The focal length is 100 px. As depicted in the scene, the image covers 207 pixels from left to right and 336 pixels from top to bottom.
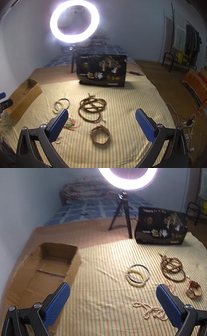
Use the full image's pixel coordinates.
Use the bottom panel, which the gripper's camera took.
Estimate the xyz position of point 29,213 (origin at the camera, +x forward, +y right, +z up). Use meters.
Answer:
(0.491, -0.463, 0.238)

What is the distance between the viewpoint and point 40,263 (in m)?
0.34

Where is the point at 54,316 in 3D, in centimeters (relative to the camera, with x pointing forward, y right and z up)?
(7.0, -4.3, -5.4)

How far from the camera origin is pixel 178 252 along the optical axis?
356mm

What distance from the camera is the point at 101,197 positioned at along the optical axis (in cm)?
107.6

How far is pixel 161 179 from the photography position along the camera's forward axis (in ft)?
4.15

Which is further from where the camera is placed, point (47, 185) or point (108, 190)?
point (108, 190)

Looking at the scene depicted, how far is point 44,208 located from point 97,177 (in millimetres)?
639

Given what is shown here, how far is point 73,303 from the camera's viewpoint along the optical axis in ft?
0.80

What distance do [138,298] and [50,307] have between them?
0.758 ft

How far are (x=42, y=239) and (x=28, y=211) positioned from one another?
0.742ft

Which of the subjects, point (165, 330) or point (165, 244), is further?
point (165, 244)

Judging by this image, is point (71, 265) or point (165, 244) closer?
point (71, 265)

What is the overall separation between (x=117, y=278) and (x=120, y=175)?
0.37 meters

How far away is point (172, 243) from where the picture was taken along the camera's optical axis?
0.39 m

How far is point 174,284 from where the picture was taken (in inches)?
9.93

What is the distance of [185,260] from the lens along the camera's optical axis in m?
0.32
